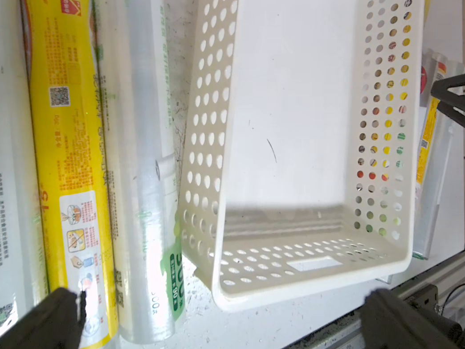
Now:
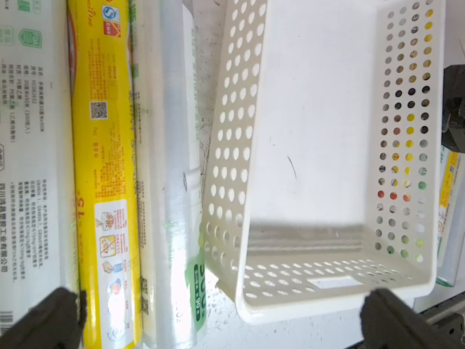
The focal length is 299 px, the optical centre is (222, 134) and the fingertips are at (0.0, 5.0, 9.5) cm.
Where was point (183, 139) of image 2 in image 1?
[155, 125]
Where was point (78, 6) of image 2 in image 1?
out of view
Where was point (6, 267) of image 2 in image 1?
out of view
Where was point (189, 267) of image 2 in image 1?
[164, 257]
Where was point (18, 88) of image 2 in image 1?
out of view
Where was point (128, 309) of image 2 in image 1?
[101, 303]
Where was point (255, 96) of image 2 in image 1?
[230, 78]
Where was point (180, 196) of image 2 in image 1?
[153, 185]
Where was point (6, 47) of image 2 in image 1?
out of view
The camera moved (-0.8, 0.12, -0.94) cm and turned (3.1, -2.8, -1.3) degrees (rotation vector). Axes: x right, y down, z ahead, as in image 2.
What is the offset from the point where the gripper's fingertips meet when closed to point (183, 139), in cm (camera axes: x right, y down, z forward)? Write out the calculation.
Match in image 1: (155, 125)
Lens distortion: small
Without the rotation = (155, 125) rotated by (-3.1, 2.8, 1.3) degrees = (170, 140)
Shift in x = 170 - 183 = -13 px
Pixels from centre = 170 - 222 = -52 px
Depth = (focal length · move right - pixels from centre · move ahead) / shift = (299 · (-0.8) - (-52) · (-0.94)) / (-13) = (-239.2 - 48.88) / (-13) = -288.08 / (-13) = 22.2 cm
Right of the camera = (x - centre x) · depth / focal length = (183 - 222) · 22.2 / 299 = -2.9 cm
Down from the camera = (y - centre y) · depth / focal length = (139 - 134) · 22.2 / 299 = 0.4 cm
Offset = (right, down, depth) - fingertips = (-2.9, 0.4, 22.2) - (0.0, 5.0, 9.5) = (-2.9, -4.6, 12.7) cm
Between the fingers? no
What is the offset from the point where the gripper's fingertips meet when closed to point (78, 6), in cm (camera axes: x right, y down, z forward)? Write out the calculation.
Match in image 1: out of view, so can't triangulate
Depth by eye ≈ 19.3 cm
Right of the camera ≈ -9.3 cm
Down from the camera ≈ -7.7 cm
Offset = (right, down, depth) - fingertips = (-9.3, -7.7, 19.3) - (0.0, 5.0, 9.5) = (-9.3, -12.7, 9.8) cm
Between the fingers? no
